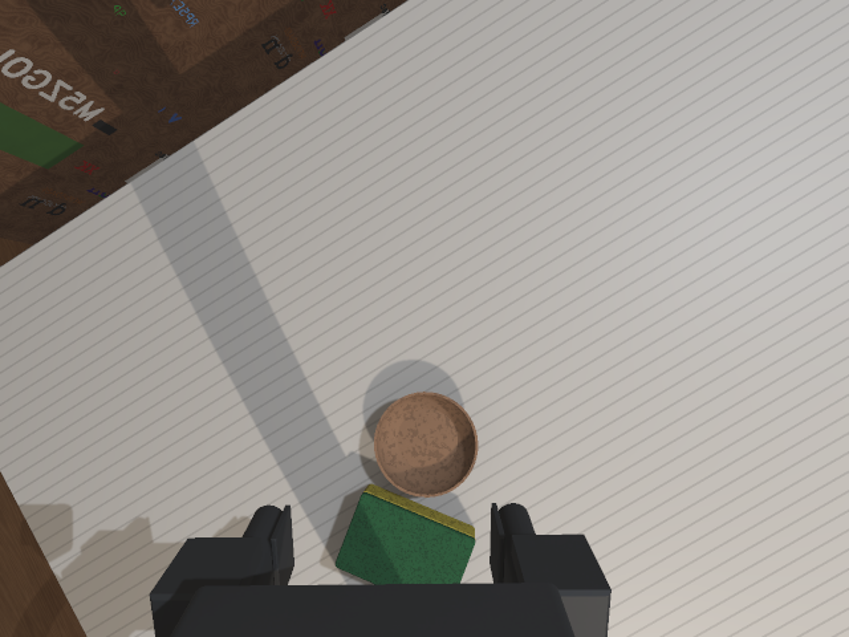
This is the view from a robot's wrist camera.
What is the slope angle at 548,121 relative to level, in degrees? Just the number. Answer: 0
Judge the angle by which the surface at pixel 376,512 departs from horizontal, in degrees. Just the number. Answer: 0
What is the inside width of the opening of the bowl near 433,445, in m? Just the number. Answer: 0.086
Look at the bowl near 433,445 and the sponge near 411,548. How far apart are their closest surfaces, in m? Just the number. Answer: 0.012
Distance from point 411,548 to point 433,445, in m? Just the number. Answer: 0.088
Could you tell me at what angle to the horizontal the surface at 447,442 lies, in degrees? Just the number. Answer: 0
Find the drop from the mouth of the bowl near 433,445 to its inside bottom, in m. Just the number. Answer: 0.021
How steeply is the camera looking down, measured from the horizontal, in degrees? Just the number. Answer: 85
